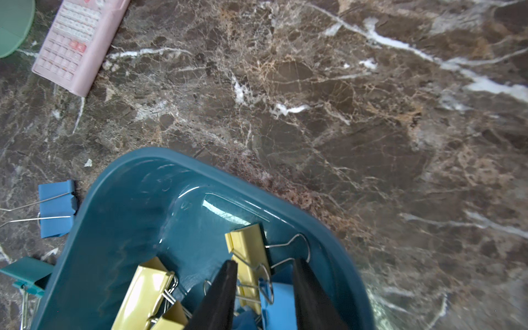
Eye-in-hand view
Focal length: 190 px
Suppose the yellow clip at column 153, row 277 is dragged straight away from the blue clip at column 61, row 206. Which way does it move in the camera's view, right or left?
right
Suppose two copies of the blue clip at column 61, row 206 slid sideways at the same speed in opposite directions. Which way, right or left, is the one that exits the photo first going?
left
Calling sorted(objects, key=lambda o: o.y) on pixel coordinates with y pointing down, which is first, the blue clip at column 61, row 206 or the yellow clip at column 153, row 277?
the blue clip
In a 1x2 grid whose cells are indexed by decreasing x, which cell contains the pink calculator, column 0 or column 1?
column 1
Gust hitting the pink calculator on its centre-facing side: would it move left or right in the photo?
left
